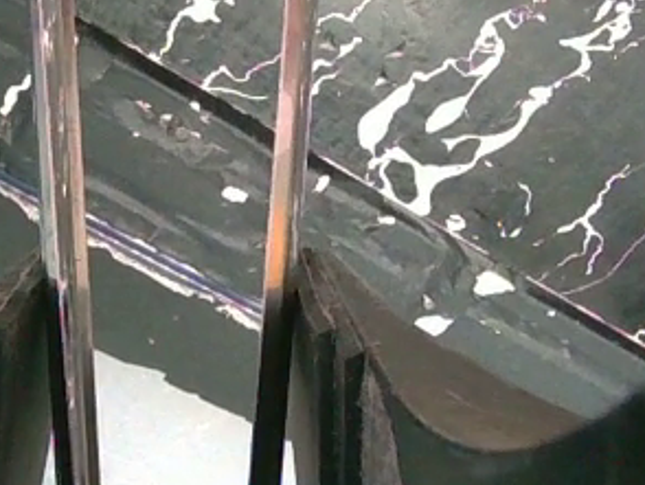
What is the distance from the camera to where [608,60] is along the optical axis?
9.77 inches

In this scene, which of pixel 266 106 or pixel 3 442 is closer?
pixel 3 442

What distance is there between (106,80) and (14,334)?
16.5cm

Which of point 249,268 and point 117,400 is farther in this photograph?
point 117,400

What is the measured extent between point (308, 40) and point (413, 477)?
0.192 m

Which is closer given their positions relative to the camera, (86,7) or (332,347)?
(332,347)

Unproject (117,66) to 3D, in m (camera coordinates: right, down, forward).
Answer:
(-0.062, -0.053, 0.252)

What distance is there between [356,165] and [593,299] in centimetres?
9.9

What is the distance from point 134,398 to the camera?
0.353m

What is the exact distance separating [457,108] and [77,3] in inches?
4.53

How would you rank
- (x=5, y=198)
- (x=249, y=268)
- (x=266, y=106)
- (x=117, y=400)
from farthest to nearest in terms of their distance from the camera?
1. (x=117, y=400)
2. (x=249, y=268)
3. (x=5, y=198)
4. (x=266, y=106)

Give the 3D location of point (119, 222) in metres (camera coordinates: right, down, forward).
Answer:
(-0.070, -0.007, 0.293)

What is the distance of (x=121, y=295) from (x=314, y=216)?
79 millimetres

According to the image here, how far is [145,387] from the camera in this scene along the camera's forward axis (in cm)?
34.7

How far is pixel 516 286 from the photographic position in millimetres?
309

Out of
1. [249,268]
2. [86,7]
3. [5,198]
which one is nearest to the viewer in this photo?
[86,7]

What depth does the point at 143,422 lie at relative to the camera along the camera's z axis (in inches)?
14.30

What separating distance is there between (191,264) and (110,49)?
0.287 feet

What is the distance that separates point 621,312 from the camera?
12.34 inches

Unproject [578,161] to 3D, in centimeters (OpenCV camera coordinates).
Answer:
(7.7, -2.5, 27.1)

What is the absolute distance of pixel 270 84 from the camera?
0.832 feet

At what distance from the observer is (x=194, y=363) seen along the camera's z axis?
0.336 m

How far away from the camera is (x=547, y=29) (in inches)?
9.52
